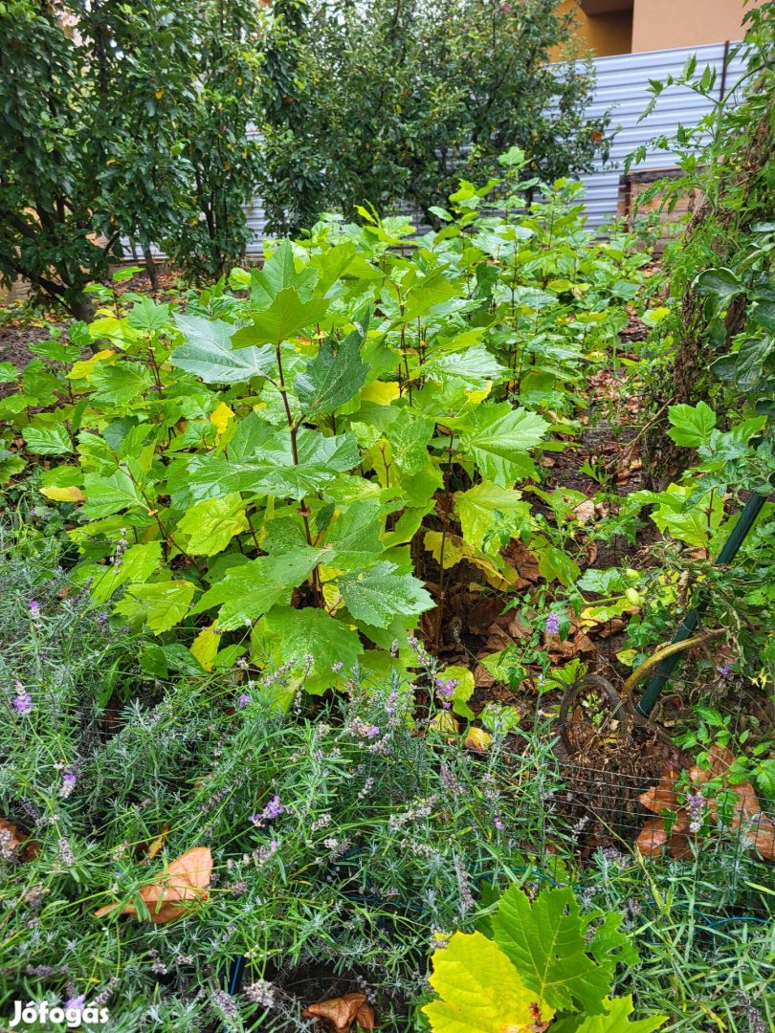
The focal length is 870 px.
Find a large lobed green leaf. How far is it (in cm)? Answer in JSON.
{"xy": [559, 948], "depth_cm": 100.4}
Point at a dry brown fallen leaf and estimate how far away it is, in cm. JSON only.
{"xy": [172, 888], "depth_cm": 110.0}
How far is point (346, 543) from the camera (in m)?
1.35
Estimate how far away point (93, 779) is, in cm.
129.6
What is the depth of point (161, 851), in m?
1.23
